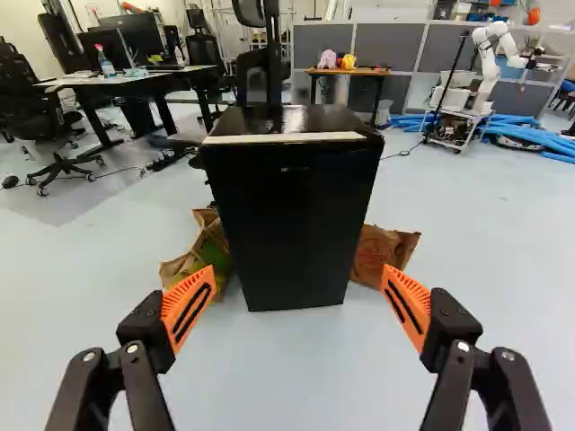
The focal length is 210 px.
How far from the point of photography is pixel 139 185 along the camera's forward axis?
193.3 cm

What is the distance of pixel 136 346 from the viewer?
10.4 centimetres

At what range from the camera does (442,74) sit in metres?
2.196

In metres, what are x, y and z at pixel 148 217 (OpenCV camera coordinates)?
(-1.097, -0.055, 1.581)

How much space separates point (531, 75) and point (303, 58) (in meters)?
2.830

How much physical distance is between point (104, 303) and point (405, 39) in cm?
379.6

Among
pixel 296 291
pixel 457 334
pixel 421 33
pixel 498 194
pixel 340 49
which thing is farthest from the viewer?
pixel 340 49

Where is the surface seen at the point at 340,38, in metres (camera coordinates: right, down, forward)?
(0.560, -2.414, 2.725)

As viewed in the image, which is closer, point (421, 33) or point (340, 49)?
point (421, 33)

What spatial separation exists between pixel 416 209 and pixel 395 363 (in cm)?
113.5

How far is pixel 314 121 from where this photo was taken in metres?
0.661

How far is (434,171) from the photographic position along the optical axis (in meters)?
2.084

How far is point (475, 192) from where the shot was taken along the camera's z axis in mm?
1797

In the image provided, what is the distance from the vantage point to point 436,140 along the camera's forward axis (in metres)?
2.463

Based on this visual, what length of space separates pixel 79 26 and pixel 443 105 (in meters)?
7.295

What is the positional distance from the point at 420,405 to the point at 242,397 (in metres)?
0.648

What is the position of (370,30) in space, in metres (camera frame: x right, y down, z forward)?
(0.907, -2.396, 2.581)

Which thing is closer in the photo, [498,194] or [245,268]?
[245,268]

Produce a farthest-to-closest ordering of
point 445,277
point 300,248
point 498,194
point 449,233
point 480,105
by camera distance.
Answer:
point 480,105 → point 498,194 → point 449,233 → point 445,277 → point 300,248

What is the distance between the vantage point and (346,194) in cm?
62.6

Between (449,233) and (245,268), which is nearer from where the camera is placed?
(245,268)

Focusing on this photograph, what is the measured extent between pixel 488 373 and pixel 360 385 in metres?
0.898

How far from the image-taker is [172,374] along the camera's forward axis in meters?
0.832
